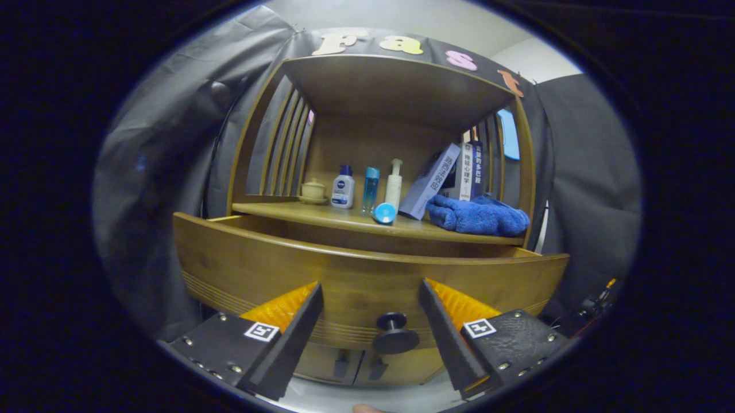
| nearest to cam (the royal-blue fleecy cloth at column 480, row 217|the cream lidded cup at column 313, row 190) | the royal-blue fleecy cloth |
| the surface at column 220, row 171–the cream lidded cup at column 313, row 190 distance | 0.398 m |
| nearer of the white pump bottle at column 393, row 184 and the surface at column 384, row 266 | the surface at column 384, row 266 |
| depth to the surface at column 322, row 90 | 0.395 m |
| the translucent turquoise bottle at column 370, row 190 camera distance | 0.539 m |
